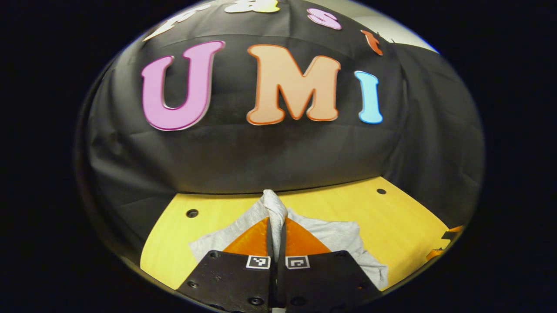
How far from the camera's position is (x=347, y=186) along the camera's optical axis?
2.014 ft

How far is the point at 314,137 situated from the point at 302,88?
0.201 meters

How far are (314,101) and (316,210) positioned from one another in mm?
445

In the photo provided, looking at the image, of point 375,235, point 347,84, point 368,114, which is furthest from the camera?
point 368,114

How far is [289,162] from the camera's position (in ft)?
1.665

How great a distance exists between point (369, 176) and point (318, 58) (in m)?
0.707

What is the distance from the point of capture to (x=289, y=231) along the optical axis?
105 millimetres

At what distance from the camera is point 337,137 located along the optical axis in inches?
19.23

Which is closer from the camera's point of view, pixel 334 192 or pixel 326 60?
pixel 326 60

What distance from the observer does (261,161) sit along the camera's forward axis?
48.2 cm

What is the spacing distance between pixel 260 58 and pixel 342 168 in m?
0.572

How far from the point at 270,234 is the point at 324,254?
51 mm

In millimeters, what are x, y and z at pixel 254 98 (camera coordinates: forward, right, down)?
(381, -73, -205)

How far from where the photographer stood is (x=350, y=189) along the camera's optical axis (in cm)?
59.2

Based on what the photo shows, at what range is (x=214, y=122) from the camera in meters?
0.379

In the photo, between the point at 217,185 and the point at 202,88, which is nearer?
the point at 202,88

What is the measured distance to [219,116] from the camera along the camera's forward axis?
0.376 m

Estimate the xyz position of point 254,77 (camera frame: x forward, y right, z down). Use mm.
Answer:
(352, -72, -279)

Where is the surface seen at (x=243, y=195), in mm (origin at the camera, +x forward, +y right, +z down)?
(539, -144, 171)

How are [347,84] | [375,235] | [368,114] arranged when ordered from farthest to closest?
[368,114] → [347,84] → [375,235]

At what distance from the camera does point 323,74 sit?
38.2 cm

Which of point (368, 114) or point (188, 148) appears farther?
point (368, 114)

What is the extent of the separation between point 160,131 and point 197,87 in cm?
21.2
